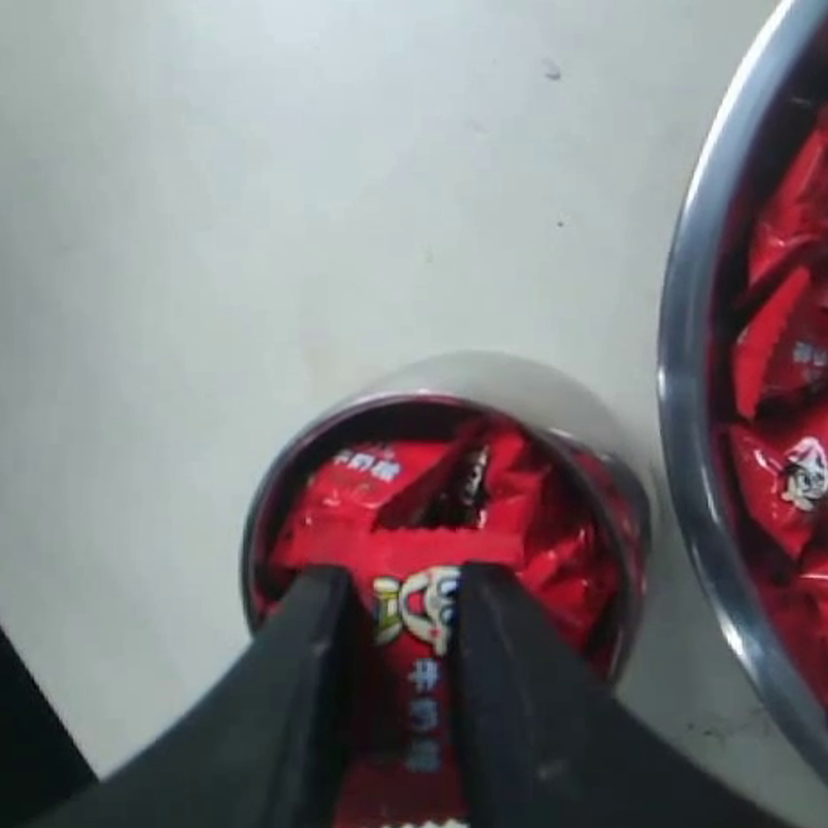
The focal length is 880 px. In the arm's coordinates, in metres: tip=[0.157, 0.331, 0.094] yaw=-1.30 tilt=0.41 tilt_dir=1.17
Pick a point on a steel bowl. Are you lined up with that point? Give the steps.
Steel bowl: pixel (784, 76)
Where the gripper would land: (406, 626)
Offset right in the picture ≈ 0.048 m
Offset up in the picture ≈ 0.086 m
Picture right, in the arm's axes = (cos(yaw), sin(yaw)) = (cos(-1.30), sin(-1.30)) = (0.267, -0.964)
Picture up, in the arm's axes = (-sin(yaw), cos(yaw)) = (0.964, 0.267)
Move = offset right × picture right + offset up × picture up = 0.048 × (0.267, -0.964) + 0.086 × (0.964, 0.267) = (0.096, -0.023) m
New position = tip + move = (0.157, 0.331) + (0.096, -0.023) = (0.253, 0.308) m
Distance to move = √(0.096² + (-0.023)²) = 0.099 m
Lined up (within 0.02 m)? 0.099 ≥ 0.02, so no
